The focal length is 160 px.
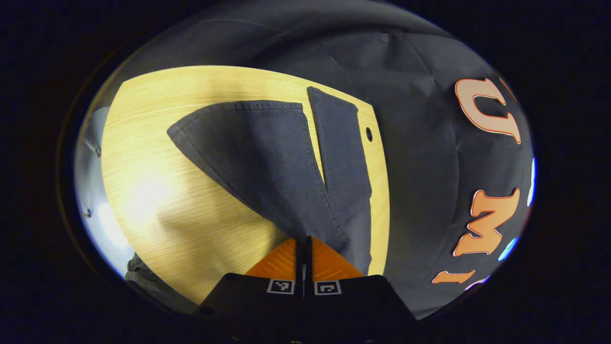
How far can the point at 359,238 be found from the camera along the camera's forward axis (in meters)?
0.39

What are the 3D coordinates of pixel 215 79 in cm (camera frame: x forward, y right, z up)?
(15.0, -12.8, 15.5)

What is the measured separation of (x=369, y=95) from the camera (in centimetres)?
57.5

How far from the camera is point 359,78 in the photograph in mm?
535

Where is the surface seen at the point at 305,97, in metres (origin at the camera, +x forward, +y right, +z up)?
(0.273, 0.003, 0.176)

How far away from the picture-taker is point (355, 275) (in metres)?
0.07

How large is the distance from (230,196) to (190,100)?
152 millimetres

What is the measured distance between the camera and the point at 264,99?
20.7 centimetres

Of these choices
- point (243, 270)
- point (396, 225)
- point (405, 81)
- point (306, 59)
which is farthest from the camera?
point (396, 225)

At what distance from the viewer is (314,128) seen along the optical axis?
280mm

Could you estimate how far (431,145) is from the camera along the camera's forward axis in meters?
0.44

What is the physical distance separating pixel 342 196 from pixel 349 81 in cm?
60.9

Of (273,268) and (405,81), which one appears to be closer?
(273,268)

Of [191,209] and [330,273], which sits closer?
[330,273]

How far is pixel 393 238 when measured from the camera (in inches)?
25.56

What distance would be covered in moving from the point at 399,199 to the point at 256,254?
666mm

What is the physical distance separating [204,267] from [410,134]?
755 millimetres

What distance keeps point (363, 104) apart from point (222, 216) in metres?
0.60

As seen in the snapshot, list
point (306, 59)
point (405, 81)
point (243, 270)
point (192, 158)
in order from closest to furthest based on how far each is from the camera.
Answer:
point (192, 158) → point (243, 270) → point (405, 81) → point (306, 59)

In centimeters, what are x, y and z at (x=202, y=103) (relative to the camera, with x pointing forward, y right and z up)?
(14.2, -13.0, 10.3)

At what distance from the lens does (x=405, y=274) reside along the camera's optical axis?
1.840 ft

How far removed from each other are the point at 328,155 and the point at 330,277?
25.9 centimetres

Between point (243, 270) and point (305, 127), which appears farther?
point (305, 127)
